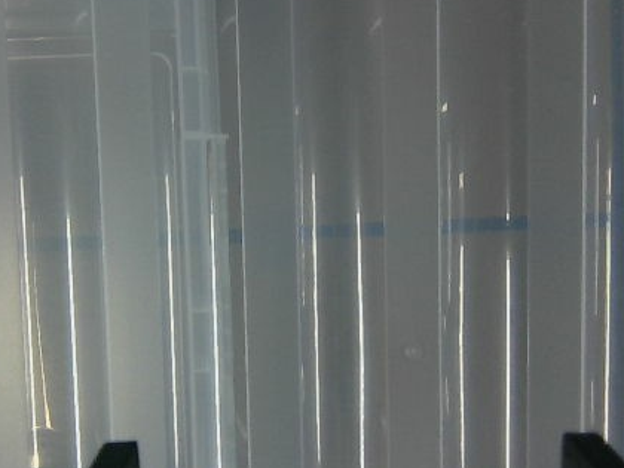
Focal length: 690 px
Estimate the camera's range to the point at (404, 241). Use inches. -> 19.0 in
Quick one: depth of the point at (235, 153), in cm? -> 47.0 cm
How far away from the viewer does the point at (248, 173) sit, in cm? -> 47.2 cm
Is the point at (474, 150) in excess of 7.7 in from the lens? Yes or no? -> Yes
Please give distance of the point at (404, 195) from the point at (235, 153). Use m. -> 0.120 m
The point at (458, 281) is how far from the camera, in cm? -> 48.7 cm
